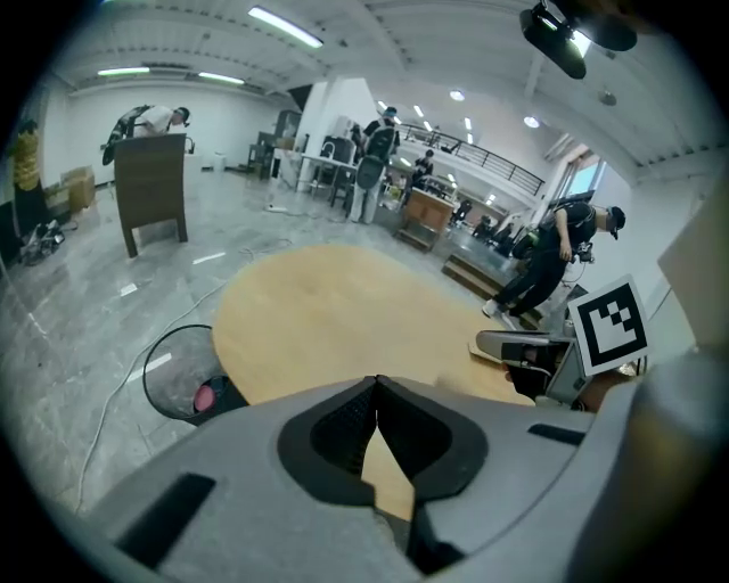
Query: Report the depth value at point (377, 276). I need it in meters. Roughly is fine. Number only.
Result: 0.42
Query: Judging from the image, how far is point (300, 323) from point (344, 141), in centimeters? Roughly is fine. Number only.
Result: 410
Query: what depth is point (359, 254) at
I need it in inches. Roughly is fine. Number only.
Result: 19
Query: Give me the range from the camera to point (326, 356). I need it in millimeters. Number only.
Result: 213
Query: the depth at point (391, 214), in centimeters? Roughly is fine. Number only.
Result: 276
